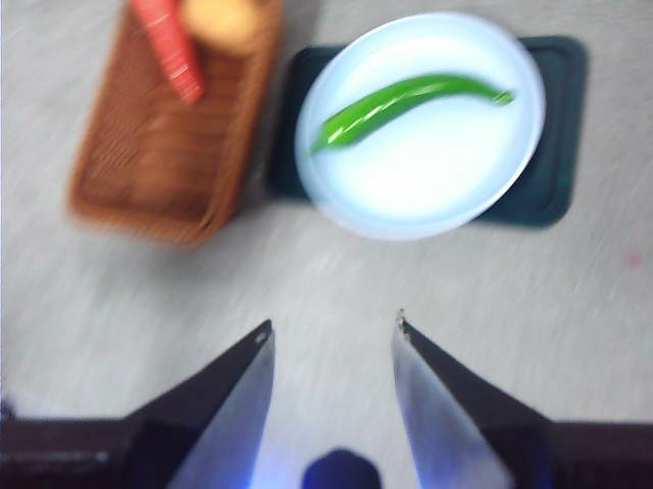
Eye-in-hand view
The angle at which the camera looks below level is 65°.
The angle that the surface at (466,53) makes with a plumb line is 61°.
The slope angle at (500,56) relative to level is 47°.
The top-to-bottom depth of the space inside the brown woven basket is 0.055 m.
